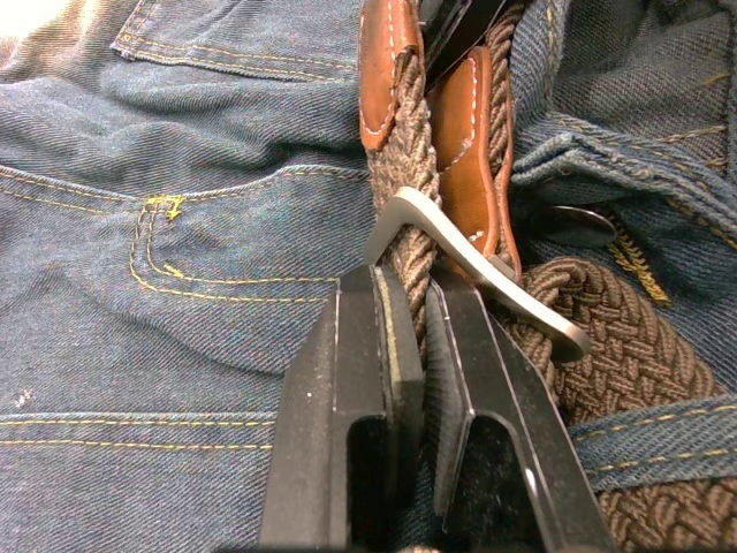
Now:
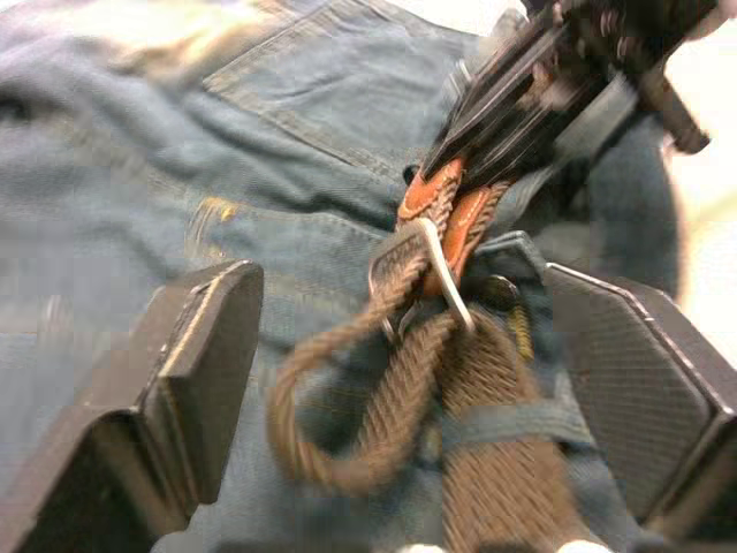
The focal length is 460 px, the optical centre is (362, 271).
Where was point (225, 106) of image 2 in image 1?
[142, 68]
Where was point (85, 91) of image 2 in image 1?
out of view
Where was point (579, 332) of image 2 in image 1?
on the gripper
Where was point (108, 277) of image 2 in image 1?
[63, 341]
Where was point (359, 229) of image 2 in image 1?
[343, 170]
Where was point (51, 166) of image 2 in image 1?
out of view
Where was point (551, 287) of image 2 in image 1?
on the gripper
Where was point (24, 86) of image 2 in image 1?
out of view
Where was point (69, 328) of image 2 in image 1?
[34, 424]
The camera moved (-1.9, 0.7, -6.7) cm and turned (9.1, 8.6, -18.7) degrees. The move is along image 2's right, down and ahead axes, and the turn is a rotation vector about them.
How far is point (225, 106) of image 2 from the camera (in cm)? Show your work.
Match in image 1: (142, 68)
Lens distortion: small
Corrected for the turn = (142, 68) rotated by (-9.1, -8.6, 18.7) degrees = (139, 68)
Shift in x = 139 - 225 = -86 px
Pixels from centre = 139 - 362 = -223 px
Depth = (focal length × move right - pixels from centre × move ahead) / shift = (460 × (-1.9) - (-223) × (-6.7)) / (-86) = (-874 - 1494.1) / (-86) = -2368.1 / (-86) = 27.5 cm
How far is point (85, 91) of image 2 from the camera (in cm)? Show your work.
Match in image 1: out of view, so can't triangulate
Estimated depth ≈ 25.3 cm
